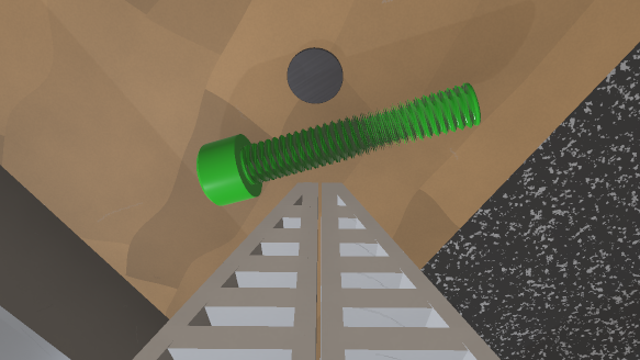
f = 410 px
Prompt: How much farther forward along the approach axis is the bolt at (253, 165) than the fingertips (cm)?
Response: Estimated 4.2 centimeters.

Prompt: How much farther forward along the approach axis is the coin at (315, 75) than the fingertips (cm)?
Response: Estimated 6.5 centimeters.

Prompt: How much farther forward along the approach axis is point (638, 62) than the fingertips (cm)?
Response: Estimated 6.5 centimeters.

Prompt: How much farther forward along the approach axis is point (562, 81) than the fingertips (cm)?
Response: Estimated 6.3 centimeters.

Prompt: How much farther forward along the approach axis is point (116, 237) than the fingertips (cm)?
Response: Estimated 4.9 centimeters.

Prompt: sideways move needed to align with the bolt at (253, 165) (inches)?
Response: It comes to 1.0 inches to the left.

